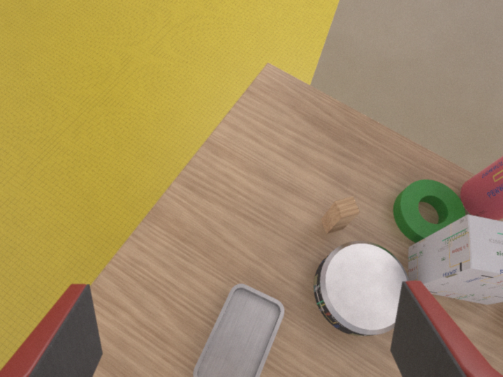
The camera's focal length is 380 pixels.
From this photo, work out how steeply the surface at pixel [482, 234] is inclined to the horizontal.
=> 0 deg
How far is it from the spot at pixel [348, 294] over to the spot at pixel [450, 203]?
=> 160 mm
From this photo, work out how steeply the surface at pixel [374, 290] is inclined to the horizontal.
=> 0 deg
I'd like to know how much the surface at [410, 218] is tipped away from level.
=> 0 deg
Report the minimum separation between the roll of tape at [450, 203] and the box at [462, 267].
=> 5 mm
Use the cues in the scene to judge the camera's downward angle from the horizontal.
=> 66 deg
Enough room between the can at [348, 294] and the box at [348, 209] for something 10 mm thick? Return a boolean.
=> true
